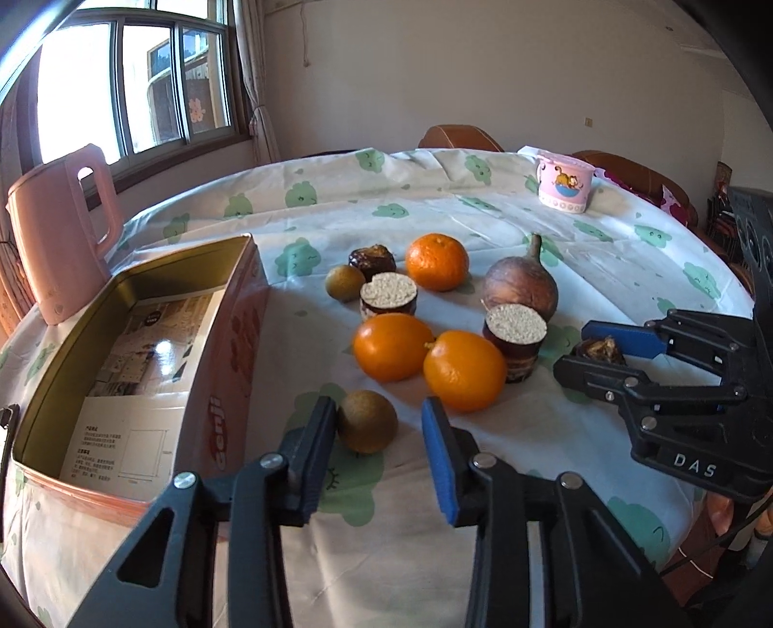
**Question:** The small round brown fruit seen at (x=366, y=413) is the target. Which way does the pink cartoon cup have to move in the image to reach it, right or left?
**Answer:** Left

**Question:** to bring the pink cartoon cup to the small round brown fruit seen at (x=366, y=413), closer to camera or farther from camera?
**Answer:** Closer

**Question:** In the image, to move the small round brown fruit seen at (x=366, y=413) to the pink cartoon cup, is the direction down or up?
**Answer:** Up

**Question:** Would the small round brown fruit seen at (x=366, y=413) be narrow enough to fit between fingers spread 35 millimetres apart? True or false?
**Answer:** True

